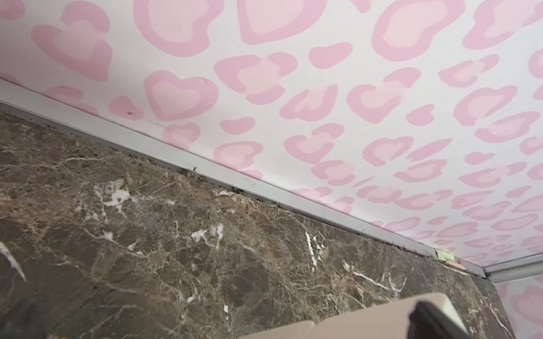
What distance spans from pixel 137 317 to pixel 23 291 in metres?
0.09

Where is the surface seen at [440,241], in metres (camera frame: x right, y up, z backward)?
(0.310, -0.118, -0.785)

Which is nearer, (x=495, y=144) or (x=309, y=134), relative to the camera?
(x=309, y=134)

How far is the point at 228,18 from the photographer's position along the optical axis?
0.914 feet

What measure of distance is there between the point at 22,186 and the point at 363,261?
450 mm

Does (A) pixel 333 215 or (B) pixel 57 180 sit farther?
(A) pixel 333 215

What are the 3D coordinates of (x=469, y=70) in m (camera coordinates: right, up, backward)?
(0.185, 0.091, -0.376)

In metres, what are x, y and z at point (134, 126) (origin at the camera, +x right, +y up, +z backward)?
(-0.142, 0.042, -0.370)

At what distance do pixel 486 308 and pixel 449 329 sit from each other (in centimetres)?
85.6

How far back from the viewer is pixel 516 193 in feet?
2.08

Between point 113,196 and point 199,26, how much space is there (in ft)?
0.51

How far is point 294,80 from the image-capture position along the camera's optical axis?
351 millimetres

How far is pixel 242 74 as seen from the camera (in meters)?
0.34

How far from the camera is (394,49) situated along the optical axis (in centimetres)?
33.6

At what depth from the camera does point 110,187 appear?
32.1 cm

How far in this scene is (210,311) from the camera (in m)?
0.36

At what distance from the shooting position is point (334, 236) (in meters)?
0.55

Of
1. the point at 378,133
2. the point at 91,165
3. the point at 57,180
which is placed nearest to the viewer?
the point at 57,180

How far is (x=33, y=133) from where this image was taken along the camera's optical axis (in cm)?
28.4

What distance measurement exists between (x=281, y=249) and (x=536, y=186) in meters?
0.41

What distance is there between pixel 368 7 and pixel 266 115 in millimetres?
144

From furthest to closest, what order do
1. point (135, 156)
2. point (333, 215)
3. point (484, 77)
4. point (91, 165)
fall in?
1. point (333, 215)
2. point (484, 77)
3. point (135, 156)
4. point (91, 165)

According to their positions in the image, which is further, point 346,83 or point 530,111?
point 530,111
